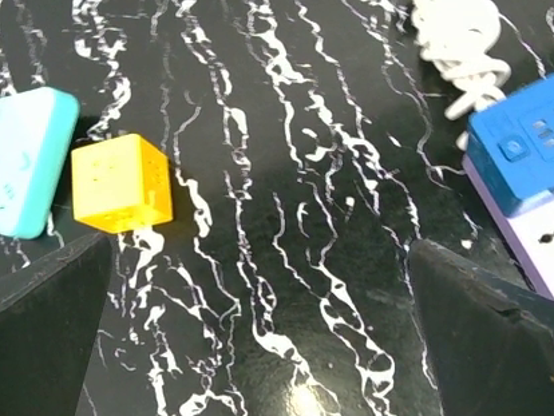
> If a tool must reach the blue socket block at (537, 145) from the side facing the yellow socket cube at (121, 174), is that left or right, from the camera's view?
left
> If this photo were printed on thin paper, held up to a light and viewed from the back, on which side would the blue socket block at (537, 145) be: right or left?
left
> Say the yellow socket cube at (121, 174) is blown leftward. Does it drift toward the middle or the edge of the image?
the edge
